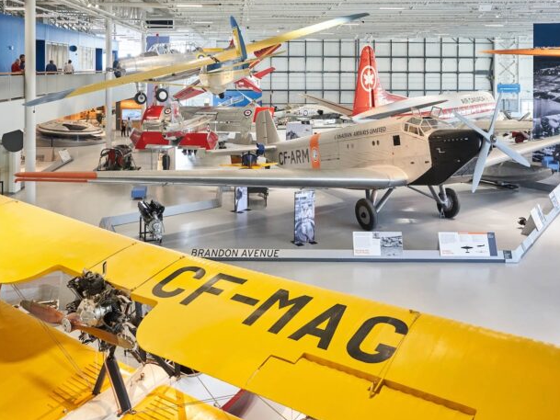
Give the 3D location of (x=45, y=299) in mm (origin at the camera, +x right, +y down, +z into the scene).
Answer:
(-3243, 1234, 7984)

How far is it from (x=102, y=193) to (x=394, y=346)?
50.2ft

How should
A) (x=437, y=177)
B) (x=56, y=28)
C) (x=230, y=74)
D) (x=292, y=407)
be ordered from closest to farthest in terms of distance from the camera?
(x=292, y=407) < (x=437, y=177) < (x=230, y=74) < (x=56, y=28)

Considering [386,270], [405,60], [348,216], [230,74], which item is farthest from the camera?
[405,60]

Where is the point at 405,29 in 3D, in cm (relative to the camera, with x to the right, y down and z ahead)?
(808, -1165, 3736)

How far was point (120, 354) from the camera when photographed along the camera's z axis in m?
6.61

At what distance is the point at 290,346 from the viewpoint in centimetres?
334

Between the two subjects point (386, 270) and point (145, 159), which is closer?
point (386, 270)

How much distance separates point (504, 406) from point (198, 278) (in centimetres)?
234

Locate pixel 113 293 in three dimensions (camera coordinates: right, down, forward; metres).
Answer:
(-1.27, 0.64, 4.42)

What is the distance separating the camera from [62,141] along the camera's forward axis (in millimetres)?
30566

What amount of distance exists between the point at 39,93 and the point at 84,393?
13.3 m

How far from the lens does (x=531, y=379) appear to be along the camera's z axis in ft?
9.37

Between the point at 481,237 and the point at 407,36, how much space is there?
1350 inches

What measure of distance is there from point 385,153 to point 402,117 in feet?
2.95

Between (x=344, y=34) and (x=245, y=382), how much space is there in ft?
133

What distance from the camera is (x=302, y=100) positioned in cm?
5044

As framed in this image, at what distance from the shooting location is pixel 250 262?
1073 cm

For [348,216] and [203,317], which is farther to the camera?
[348,216]

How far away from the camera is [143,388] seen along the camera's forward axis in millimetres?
5485

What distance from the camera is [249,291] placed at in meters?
4.06

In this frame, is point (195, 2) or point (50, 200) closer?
point (50, 200)

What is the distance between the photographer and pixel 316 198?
17050mm
